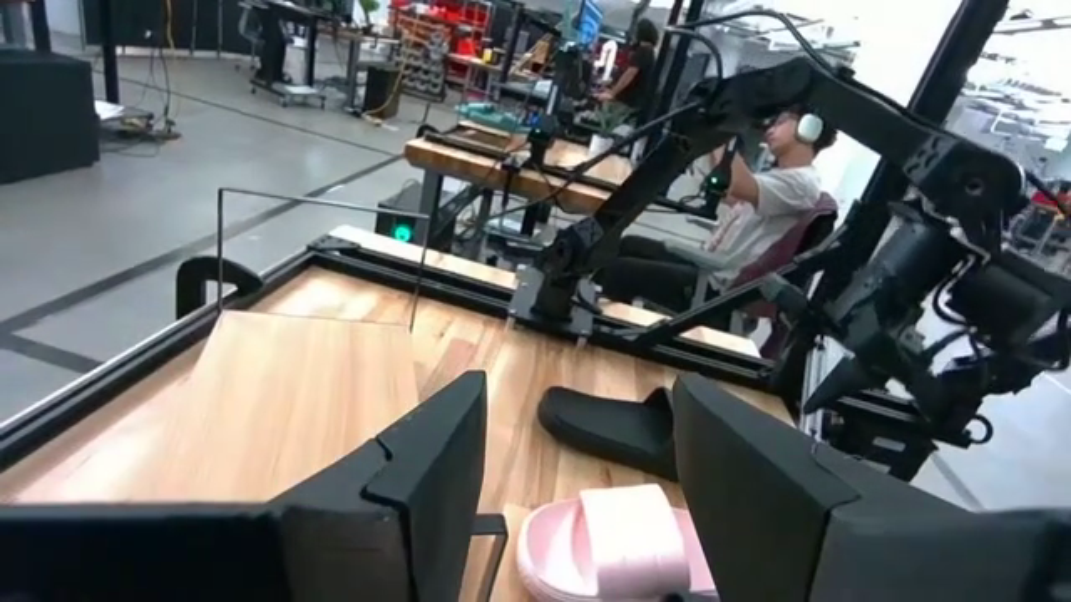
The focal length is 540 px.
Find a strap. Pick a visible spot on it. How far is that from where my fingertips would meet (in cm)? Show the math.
Where the fingertips would meet: at (589, 400), depth: about 11.0 cm
Strap: at (641, 569), depth: about 40.2 cm
Ahead = object depth - fingertip depth = 40.2 - 11.0 = 29.2 cm
Right of the fingertips: about 6.6 cm
Down from the fingertips: about 17.7 cm
Straight-line distance = sqrt(ahead^2 + right^2 + down^2) = sqrt(29.2^2 + 6.6^2 + 17.7^2) = 34.8 cm
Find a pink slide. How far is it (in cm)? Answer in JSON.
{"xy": [608, 544], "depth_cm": 41.6}
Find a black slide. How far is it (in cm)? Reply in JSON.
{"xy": [620, 428], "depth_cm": 59.1}
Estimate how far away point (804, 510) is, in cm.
6.2
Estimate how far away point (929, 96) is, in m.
0.631
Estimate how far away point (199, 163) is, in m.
3.589
